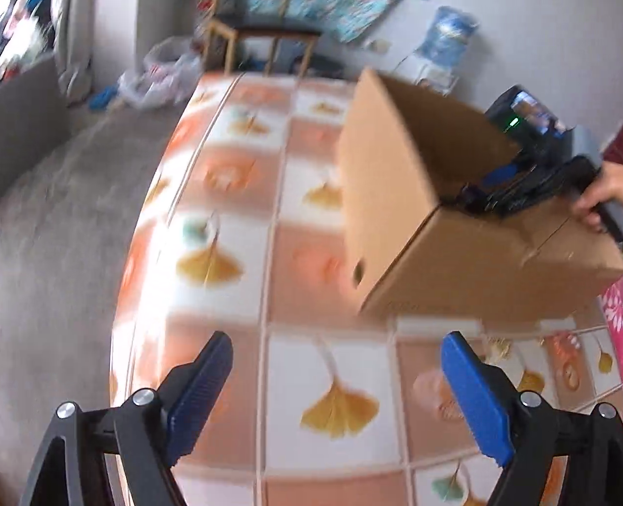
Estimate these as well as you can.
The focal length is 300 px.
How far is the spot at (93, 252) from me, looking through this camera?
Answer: 673 mm.
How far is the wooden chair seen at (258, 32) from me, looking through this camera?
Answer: 900 mm.
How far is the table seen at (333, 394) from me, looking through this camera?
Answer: 181 mm.
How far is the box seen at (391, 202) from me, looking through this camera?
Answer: 182 mm.
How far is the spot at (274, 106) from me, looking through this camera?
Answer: 382 mm.
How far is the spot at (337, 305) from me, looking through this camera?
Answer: 223 mm.
